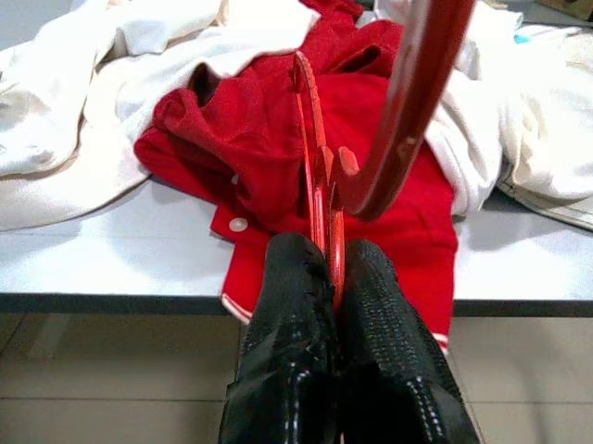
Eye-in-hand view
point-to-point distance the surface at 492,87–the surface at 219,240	23.8 cm.
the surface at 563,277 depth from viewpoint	23.8 cm.
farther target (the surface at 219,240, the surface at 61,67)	The surface at 61,67.
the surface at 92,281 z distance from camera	19.4 cm.
